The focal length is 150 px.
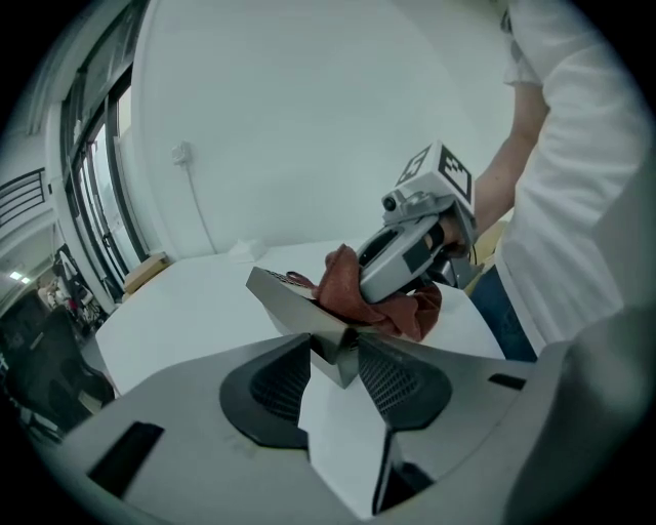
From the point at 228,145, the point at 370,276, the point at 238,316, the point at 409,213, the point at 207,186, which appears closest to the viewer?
the point at 370,276

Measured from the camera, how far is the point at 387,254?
122 mm

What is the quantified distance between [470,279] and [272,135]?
687 millimetres

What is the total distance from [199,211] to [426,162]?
34.12 inches

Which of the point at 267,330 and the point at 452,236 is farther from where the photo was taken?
the point at 267,330

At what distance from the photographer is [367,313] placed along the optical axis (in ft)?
0.38

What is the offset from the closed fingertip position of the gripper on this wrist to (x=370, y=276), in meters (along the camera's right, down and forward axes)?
(0.023, -0.041, 0.008)

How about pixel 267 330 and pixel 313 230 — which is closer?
pixel 267 330

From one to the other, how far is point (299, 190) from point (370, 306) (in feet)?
1.80

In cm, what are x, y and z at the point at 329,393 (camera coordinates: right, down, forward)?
(-0.1, 15.6, 14.8)

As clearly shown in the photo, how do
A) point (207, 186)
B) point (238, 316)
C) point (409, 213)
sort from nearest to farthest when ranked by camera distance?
point (409, 213), point (238, 316), point (207, 186)

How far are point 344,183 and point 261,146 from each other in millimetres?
346

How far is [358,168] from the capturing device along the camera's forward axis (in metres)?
0.51

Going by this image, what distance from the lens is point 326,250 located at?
1.570 feet

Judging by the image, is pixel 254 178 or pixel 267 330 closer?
pixel 267 330

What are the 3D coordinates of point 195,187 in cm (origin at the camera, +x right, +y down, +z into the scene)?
(-61.8, -33.6, 53.4)

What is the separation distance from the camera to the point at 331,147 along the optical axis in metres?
0.48

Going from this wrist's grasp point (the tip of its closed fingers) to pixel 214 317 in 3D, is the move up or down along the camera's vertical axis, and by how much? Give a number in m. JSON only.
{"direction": "down", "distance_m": 0.070}

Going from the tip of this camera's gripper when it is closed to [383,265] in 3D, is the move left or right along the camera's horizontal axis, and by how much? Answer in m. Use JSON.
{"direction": "right", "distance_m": 0.034}

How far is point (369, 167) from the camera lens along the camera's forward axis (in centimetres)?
50.5

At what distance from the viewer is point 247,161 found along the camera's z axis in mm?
498

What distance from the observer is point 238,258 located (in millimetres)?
479

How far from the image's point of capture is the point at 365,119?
424mm

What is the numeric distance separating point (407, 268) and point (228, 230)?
757 millimetres

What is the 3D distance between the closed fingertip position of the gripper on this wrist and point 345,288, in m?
0.03

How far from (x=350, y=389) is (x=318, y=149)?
2.111 feet

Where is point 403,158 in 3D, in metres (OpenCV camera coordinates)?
(0.270, -0.379, 0.481)
